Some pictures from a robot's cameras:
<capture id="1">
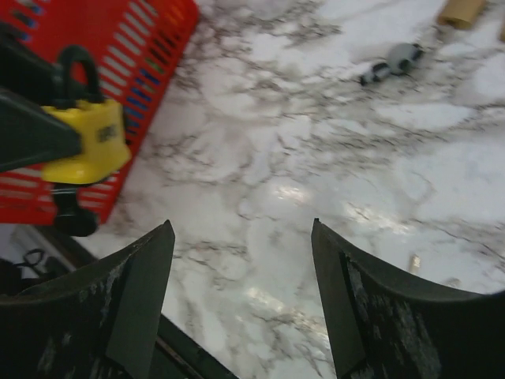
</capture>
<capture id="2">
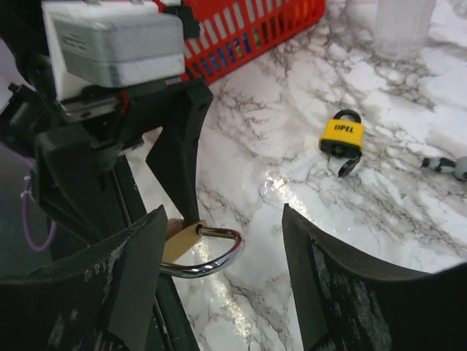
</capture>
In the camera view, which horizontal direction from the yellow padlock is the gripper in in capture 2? left
